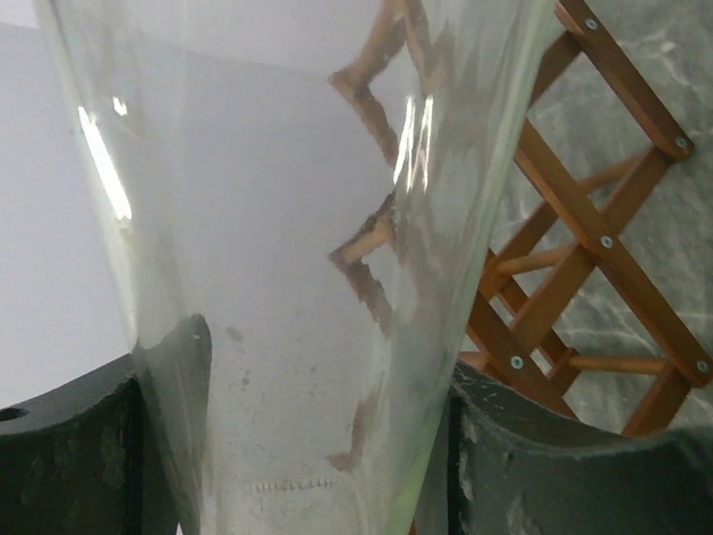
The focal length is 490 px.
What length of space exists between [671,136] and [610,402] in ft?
0.693

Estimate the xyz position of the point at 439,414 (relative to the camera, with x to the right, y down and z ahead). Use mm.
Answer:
(15, 28, 93)

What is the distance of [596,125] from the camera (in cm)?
45.0

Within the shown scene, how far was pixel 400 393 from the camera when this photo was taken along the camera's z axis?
9.3 cm

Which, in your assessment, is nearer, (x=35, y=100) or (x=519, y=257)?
(x=519, y=257)

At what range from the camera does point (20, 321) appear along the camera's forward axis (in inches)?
21.66

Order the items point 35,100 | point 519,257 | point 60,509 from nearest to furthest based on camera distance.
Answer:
1. point 60,509
2. point 519,257
3. point 35,100

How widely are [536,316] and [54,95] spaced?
65.0cm

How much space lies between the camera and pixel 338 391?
85mm

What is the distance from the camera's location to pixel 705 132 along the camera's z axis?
0.355 metres

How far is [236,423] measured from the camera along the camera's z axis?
3.29 inches

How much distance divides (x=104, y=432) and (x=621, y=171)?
0.438 m

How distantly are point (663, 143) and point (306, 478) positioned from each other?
1.211ft

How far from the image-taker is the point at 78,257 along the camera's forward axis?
0.583 meters

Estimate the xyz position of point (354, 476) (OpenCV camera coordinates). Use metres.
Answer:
(-0.001, 0.040, 0.093)

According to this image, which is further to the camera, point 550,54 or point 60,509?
point 550,54

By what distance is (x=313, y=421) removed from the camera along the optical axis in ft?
0.281

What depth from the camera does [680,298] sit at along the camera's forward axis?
0.363 meters

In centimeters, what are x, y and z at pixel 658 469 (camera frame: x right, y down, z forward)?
(2.3, 1.5, 3.8)

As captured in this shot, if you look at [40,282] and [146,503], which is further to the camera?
[40,282]

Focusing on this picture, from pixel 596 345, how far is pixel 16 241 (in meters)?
0.643

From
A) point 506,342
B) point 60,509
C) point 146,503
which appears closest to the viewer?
point 60,509

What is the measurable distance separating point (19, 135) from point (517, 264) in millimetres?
615
